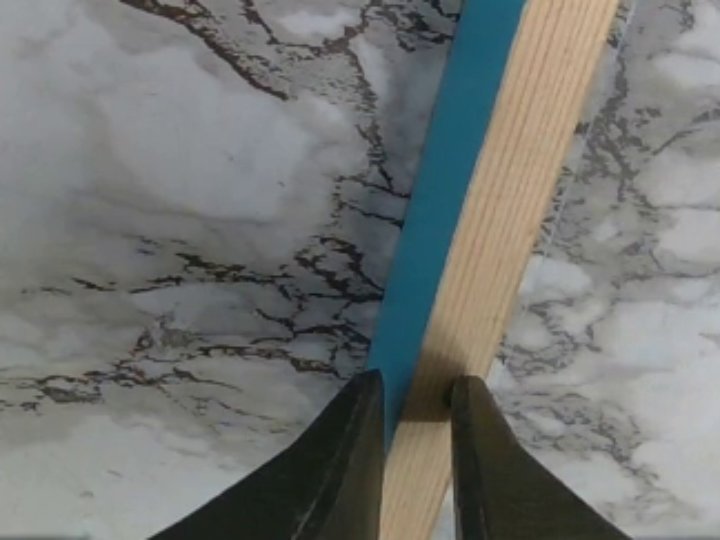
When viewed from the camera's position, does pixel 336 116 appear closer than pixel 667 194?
Yes

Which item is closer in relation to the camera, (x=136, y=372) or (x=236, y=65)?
(x=236, y=65)

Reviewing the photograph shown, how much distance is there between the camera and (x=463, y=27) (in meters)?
0.13

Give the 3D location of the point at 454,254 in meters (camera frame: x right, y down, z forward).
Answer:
(0.015, -0.002, 0.138)

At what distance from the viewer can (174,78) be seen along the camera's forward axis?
0.13 metres

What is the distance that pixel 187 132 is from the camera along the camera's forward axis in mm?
135

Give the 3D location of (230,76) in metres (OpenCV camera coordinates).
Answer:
(-0.019, -0.029, 0.132)

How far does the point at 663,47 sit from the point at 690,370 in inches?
3.11

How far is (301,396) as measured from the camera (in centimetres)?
16.7

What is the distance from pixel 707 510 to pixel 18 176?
184 mm

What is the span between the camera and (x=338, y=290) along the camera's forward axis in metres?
0.16

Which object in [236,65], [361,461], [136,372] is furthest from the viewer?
[136,372]

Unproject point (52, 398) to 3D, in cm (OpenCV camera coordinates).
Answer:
(-5.2, 2.2, 15.3)

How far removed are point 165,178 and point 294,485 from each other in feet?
0.20

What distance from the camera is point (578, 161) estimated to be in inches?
6.11

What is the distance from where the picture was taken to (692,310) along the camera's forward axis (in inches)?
7.13

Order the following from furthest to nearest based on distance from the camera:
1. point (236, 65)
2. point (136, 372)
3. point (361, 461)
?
1. point (136, 372)
2. point (236, 65)
3. point (361, 461)

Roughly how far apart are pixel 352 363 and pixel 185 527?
0.08 m

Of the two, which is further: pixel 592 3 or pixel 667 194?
pixel 667 194

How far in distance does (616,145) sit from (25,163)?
3.86 inches

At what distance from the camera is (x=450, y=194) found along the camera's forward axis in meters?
0.14

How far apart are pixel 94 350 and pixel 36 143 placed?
0.04 m

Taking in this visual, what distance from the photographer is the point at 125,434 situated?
16.1cm
